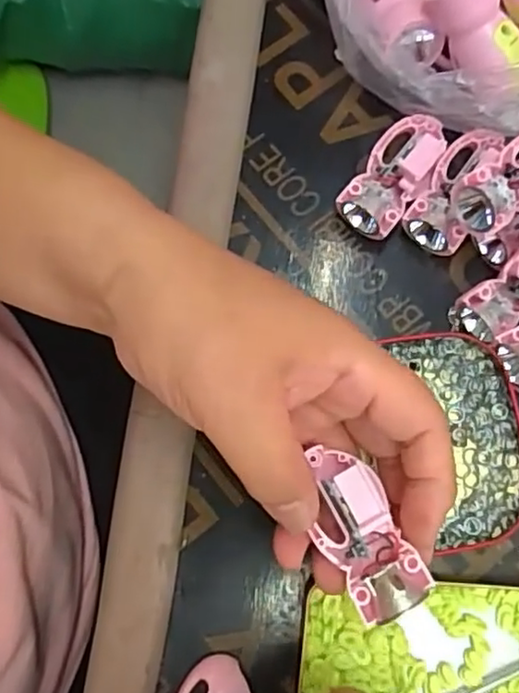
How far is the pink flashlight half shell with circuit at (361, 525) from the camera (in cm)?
24.2
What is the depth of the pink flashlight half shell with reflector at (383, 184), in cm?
32.3
